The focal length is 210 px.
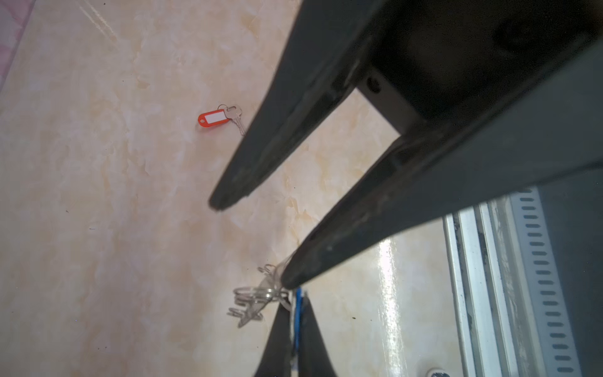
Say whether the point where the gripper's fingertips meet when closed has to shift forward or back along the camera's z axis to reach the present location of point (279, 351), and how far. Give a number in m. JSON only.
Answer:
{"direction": "back", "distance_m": 0.029}

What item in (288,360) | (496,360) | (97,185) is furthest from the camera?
(97,185)

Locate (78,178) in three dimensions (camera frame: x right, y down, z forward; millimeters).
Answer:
(-322, -14, 317)

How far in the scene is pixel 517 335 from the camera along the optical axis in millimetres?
254

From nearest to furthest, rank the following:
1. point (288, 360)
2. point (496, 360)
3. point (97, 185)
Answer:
point (288, 360), point (496, 360), point (97, 185)

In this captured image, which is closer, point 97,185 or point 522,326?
point 522,326

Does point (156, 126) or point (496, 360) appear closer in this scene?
point (496, 360)

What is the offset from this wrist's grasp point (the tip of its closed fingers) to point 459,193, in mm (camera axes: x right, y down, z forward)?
(36, -50, -50)

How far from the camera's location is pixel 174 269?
284mm

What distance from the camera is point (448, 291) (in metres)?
0.268

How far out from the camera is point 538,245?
27.6cm

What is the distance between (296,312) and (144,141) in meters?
0.354

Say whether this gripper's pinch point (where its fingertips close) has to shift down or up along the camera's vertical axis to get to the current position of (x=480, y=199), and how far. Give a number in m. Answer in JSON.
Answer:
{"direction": "up", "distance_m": 0.049}

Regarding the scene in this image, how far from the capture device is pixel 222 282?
278 millimetres

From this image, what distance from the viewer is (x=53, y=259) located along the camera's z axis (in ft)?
0.955

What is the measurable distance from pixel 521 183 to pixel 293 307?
0.271 feet

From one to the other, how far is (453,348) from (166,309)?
14.13 inches

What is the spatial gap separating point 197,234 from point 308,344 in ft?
0.869

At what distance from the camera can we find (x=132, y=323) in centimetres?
27.0

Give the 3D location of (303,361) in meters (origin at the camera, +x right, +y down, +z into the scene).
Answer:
(0.003, 0.048, 0.062)

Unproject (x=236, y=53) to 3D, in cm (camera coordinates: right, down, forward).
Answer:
(-9.5, -21.4, 35.9)

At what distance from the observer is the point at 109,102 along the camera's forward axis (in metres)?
0.344

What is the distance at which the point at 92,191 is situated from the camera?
0.311 m

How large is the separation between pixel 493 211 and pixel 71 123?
2.107 ft

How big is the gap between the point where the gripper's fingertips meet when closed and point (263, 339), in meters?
0.211

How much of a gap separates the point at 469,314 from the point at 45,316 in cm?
54.5

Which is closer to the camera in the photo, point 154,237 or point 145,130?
point 154,237
